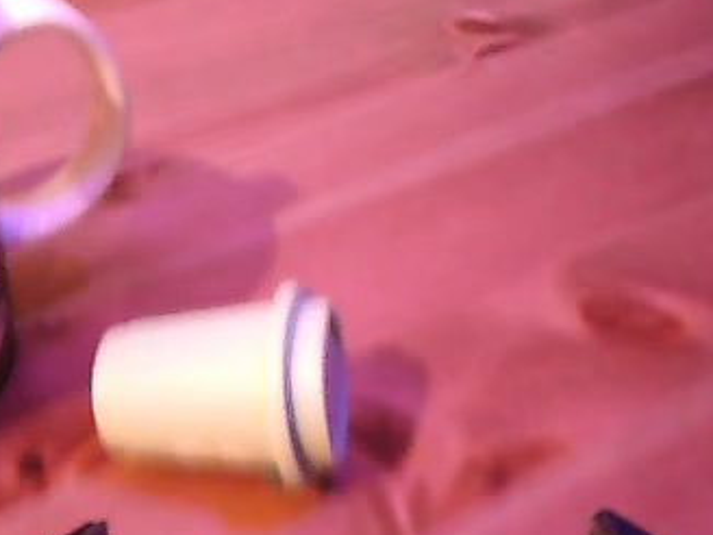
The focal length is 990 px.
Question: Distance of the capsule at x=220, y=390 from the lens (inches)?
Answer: roughly 7 inches

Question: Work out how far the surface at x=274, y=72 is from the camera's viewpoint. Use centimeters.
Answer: roughly 31 centimeters

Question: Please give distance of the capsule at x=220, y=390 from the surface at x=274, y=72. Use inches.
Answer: roughly 7 inches

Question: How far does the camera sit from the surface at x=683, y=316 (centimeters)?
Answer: roughly 23 centimeters

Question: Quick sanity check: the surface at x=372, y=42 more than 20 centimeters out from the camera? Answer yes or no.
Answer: yes

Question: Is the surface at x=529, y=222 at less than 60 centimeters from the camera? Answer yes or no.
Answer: yes

